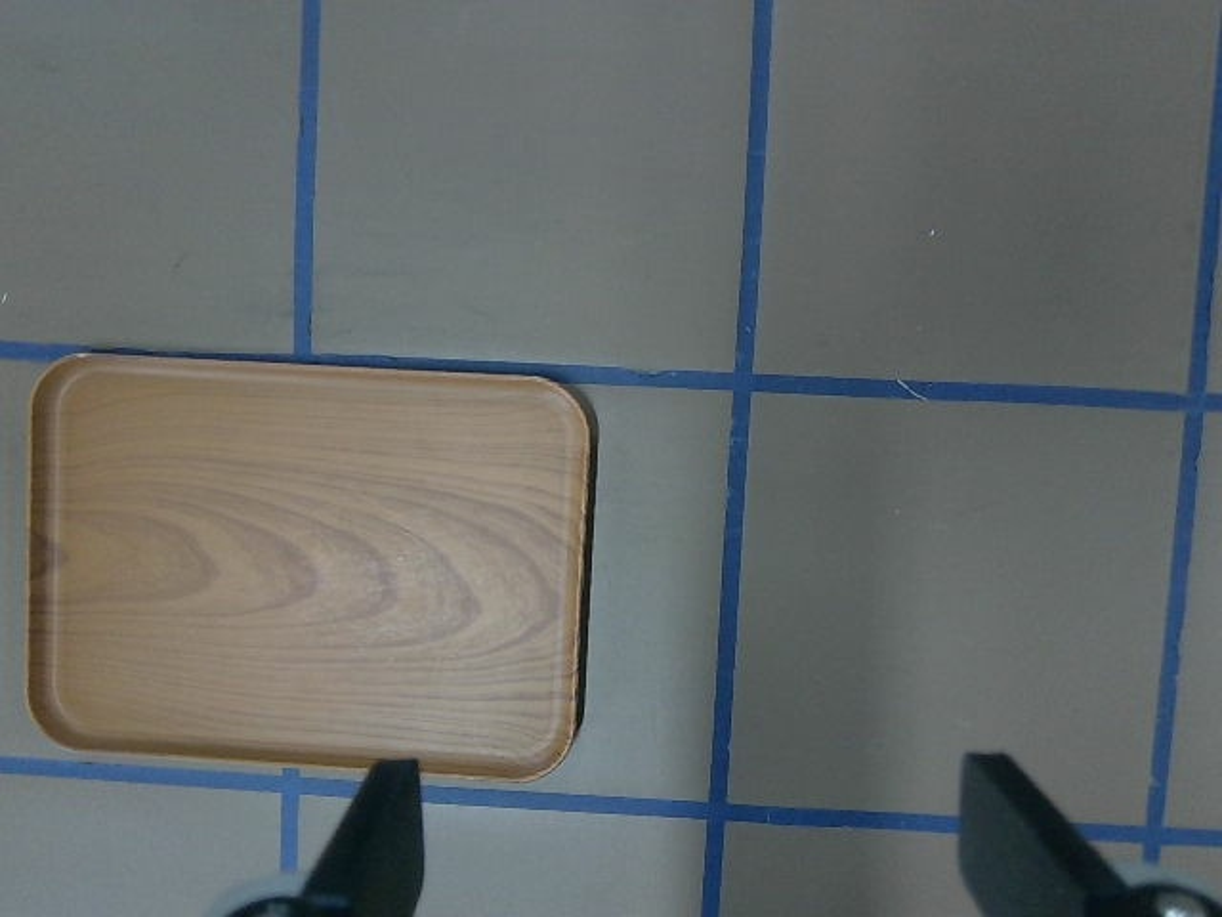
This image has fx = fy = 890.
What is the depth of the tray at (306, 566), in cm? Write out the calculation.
Actual size: about 31.4 cm
Edge pixels: (30, 552), (583, 582)
Size in the image = sqrt((583 - 30)^2 + (582 - 552)^2) = 554 px
Depth = focal length * actual size / size in the image = 890 * 31.4 / 554 = 50.4 cm
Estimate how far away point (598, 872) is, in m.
0.505
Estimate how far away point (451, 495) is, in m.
0.494
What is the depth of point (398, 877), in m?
0.134
